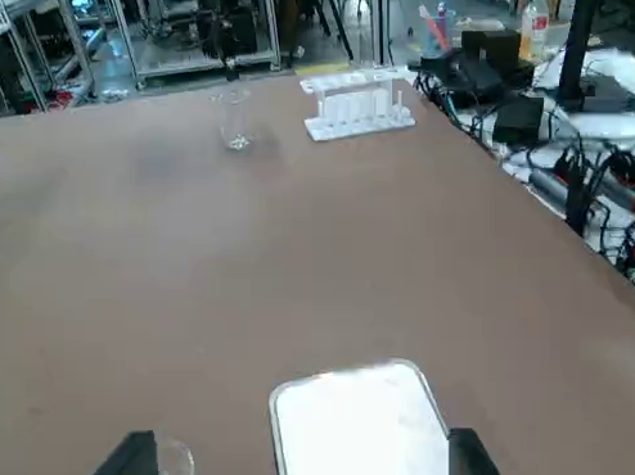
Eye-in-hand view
If we only count the gripper's forward direction, how far is the balance located at 357,462 from the fingertips? Use centimeters. Number only.
22.5

Would you need to slide right to line up with the balance located at 357,462?
Yes.

